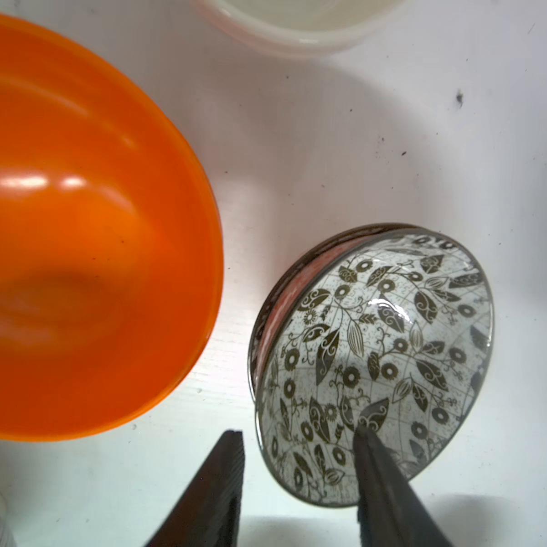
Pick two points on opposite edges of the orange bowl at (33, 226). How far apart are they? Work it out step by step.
True size: about 11.2 cm
Opposite edges: (45, 29), (45, 441)
Size in the image = 441 - 29 = 412 px
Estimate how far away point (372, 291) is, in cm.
16.5
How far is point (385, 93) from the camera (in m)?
0.165
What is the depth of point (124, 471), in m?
0.201
